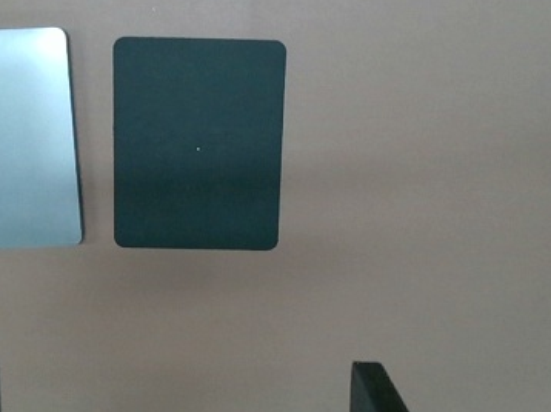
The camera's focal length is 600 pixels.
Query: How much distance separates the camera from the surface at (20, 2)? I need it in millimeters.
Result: Maybe 519 millimeters.
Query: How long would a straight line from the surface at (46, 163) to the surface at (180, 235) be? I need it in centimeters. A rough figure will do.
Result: Somewhere around 15 centimeters.
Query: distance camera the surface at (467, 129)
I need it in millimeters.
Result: 601 millimeters.
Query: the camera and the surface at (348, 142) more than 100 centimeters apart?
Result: no
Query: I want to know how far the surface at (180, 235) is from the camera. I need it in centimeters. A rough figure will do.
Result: Its depth is about 60 centimeters.
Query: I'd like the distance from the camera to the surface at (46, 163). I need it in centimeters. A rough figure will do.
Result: Somewhere near 55 centimeters.
